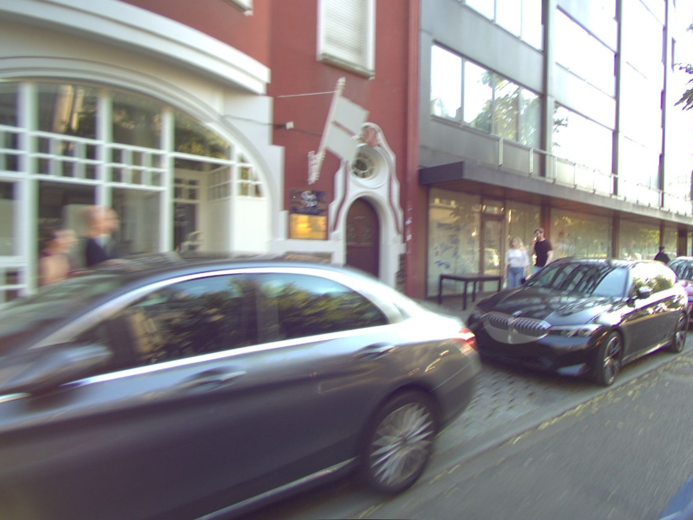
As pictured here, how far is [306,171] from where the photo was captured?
8.06m

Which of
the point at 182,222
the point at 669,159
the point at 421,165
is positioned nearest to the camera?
the point at 182,222

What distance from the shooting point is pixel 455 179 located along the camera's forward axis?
9480 mm

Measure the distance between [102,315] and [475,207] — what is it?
33.1 feet

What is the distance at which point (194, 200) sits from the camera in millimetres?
8139

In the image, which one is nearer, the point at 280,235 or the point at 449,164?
the point at 280,235

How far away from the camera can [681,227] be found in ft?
74.3

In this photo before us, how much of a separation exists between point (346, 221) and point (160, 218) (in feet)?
11.5

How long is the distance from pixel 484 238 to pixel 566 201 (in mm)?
3394

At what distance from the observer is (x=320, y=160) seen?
325 inches

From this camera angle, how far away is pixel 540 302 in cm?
535

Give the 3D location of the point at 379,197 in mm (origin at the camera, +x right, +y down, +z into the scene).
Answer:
(720, -1287, 9217)

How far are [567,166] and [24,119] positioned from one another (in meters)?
14.8

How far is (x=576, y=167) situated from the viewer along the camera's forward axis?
15.0 metres

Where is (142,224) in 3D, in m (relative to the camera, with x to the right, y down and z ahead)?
(-3.55, -0.59, 7.66)

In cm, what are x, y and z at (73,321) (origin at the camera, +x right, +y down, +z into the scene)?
(-182, 40, 297)

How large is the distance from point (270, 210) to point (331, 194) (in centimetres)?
134

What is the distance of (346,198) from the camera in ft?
28.1

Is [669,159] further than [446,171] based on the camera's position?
Yes

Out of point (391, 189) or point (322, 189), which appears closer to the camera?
point (322, 189)

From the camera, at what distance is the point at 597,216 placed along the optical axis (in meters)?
16.2

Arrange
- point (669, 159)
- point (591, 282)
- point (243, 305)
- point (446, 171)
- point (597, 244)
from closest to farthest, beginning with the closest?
1. point (243, 305)
2. point (591, 282)
3. point (446, 171)
4. point (597, 244)
5. point (669, 159)

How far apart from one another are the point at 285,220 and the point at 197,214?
1708 mm
